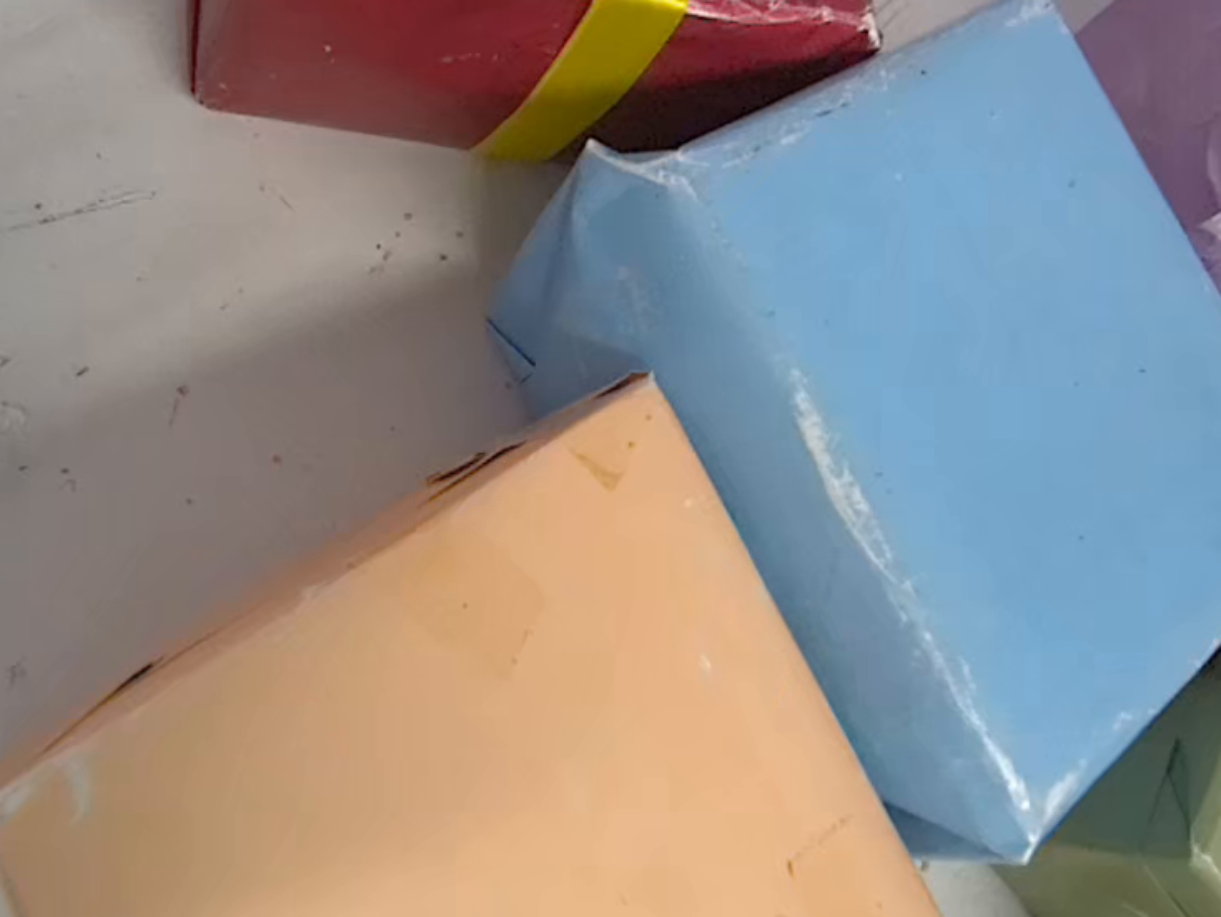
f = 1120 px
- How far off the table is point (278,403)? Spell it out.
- Zero centimetres.
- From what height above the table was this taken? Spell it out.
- Twenty-three centimetres.
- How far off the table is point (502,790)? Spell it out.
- Six centimetres.
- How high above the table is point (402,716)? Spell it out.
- Six centimetres.
